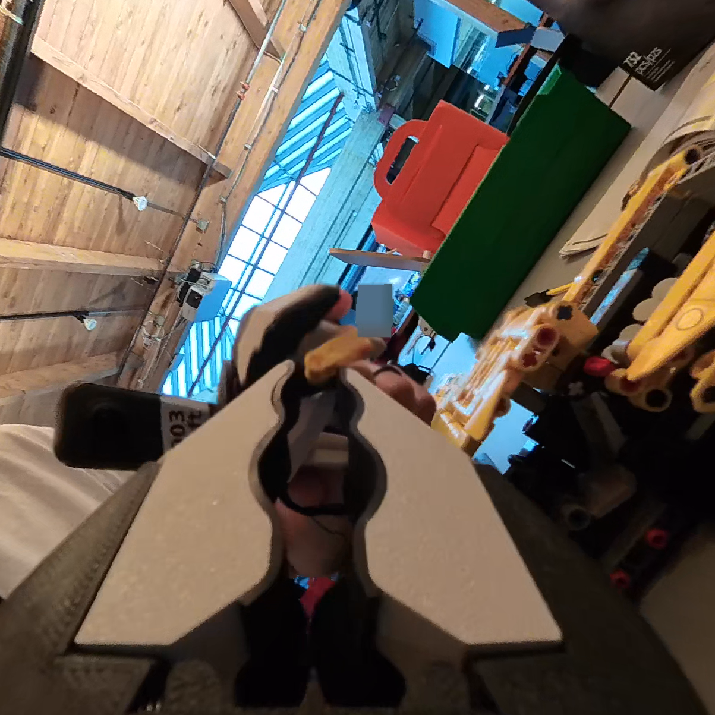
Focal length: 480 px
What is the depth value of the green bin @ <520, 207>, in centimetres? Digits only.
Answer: 57.4
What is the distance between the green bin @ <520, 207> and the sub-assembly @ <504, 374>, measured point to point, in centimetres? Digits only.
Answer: 47.5
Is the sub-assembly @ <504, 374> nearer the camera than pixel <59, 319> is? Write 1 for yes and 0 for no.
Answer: 1
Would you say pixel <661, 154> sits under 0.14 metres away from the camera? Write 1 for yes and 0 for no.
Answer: 0
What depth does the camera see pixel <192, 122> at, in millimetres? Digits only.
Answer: 4801
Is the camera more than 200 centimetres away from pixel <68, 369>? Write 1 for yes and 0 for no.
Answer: 1
